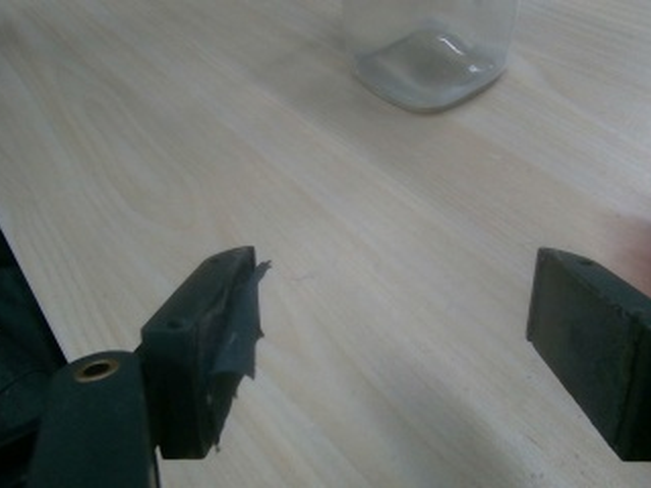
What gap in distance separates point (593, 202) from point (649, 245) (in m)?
0.026

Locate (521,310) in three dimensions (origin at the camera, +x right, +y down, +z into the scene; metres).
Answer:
(0.069, 0.023, 0.151)

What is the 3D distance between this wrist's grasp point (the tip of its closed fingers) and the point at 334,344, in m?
0.051

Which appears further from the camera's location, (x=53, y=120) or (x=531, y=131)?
(x=53, y=120)

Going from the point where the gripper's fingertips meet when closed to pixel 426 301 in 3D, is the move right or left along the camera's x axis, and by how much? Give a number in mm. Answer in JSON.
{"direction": "right", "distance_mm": 21}

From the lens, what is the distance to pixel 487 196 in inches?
7.15

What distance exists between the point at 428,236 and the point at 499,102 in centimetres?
9.1

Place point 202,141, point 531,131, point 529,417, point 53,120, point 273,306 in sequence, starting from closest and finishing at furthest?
1. point 529,417
2. point 273,306
3. point 531,131
4. point 202,141
5. point 53,120

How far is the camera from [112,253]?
0.188 meters

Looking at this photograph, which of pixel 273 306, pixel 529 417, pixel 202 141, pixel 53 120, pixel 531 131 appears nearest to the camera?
pixel 529 417

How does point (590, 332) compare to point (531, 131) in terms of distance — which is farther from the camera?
point (531, 131)

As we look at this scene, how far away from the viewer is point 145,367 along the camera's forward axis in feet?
0.227

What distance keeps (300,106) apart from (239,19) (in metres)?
0.108

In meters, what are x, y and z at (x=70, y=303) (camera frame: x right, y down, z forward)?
(-0.098, 0.023, 0.176)

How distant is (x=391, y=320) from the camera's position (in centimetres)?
15.5

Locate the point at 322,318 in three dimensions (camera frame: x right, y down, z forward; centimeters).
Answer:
(-0.1, 2.7, 16.0)

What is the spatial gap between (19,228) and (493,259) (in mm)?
202

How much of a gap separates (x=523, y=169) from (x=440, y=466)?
126 mm

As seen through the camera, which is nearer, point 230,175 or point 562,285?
point 562,285

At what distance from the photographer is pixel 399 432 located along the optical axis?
0.441ft

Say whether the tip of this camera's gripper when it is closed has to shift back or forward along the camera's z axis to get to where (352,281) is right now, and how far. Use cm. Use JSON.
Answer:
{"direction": "forward", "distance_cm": 5.5}

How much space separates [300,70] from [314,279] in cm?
13.8

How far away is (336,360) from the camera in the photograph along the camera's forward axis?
0.492 feet

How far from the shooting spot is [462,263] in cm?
16.5

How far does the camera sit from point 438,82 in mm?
229

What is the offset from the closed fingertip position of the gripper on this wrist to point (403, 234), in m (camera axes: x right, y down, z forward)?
(0.016, -0.012, 0.064)

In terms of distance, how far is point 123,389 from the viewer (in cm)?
6.3
